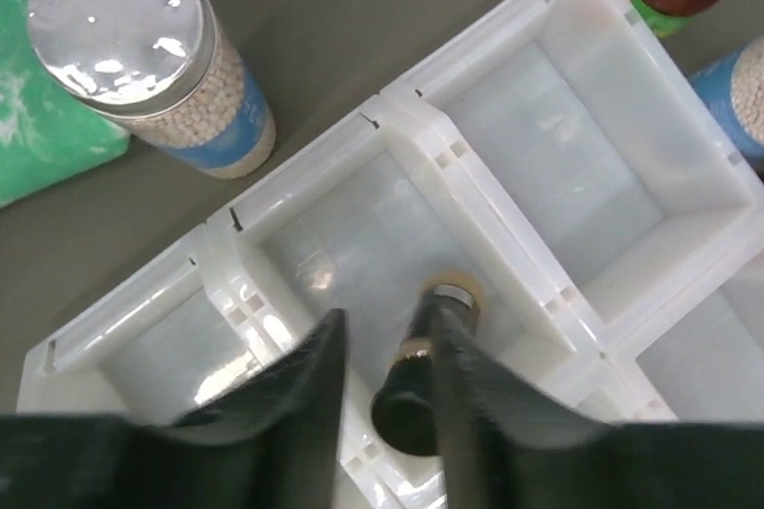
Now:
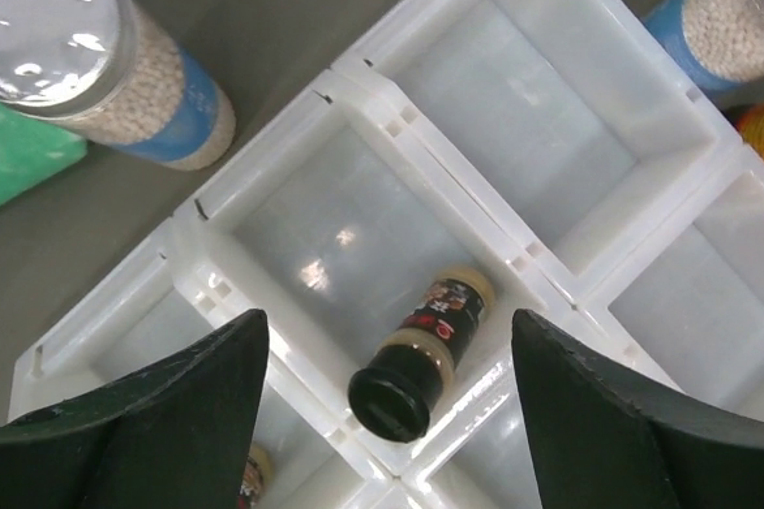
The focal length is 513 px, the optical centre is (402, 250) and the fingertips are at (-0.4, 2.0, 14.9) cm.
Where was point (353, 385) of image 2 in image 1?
[378, 406]
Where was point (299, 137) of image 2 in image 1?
[343, 158]
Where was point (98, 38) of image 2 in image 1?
[181, 44]
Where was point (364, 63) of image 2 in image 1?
[415, 92]
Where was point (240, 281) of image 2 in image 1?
[270, 296]
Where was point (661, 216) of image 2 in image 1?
[695, 274]
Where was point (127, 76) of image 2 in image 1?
[201, 83]
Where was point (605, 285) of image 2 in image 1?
[634, 337]
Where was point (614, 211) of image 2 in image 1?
[644, 263]
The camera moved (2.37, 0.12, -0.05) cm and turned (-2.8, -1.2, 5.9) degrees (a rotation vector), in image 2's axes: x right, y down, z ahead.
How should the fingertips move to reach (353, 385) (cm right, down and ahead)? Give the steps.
In image 1: (378, 406)
Lens distortion: small
With the camera's turn undone = (378, 406) rotated by (2.8, 1.2, -5.9) degrees = (404, 380)
Parallax in x = 404 - 353 = 51 px
Pixels from centre = 404 - 402 = 2 px
Depth = (focal length * move right - pixels from centre * move ahead) / parallax = (513 * 2.37 - 2 * (-0.05)) / 51 = (1215.81 - (-0.1)) / 51 = 1215.91 / 51 = 23.8 cm
Right of the camera = (x - centre x) * depth / focal length = (353 - 402) * 23.8 / 513 = -2.3 cm
Down from the camera = (y - centre y) * depth / focal length = (385 - 250) * 23.8 / 513 = 6.3 cm
Offset = (right, down, depth) - fingertips = (-2.3, 6.3, 23.8) - (-0.4, 2.0, 14.9) = (-1.9, 4.3, 8.9) cm
Would closing now pinch that exact spot? no
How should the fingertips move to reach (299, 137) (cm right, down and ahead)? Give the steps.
In image 1: (343, 158)
Lens distortion: small
With the camera's turn undone = (343, 158) rotated by (2.8, 1.2, -5.9) degrees = (343, 138)
Parallax in x = 343 - 299 = 44 px
Pixels from centre = 343 - 402 = -59 px
Depth = (focal length * move right - pixels from centre * move ahead) / parallax = (513 * 2.37 - (-59) * (-0.05)) / 44 = (1215.81 - 2.95) / 44 = 1212.86 / 44 = 27.6 cm
Right of the camera = (x - centre x) * depth / focal length = (299 - 402) * 27.6 / 513 = -5.5 cm
Down from the camera = (y - centre y) * depth / focal length = (137 - 250) * 27.6 / 513 = -6.1 cm
Offset = (right, down, depth) - fingertips = (-5.5, -6.1, 27.6) - (-0.4, 2.0, 14.9) = (-5.1, -8.1, 12.7) cm
Would closing now pinch that exact spot? no
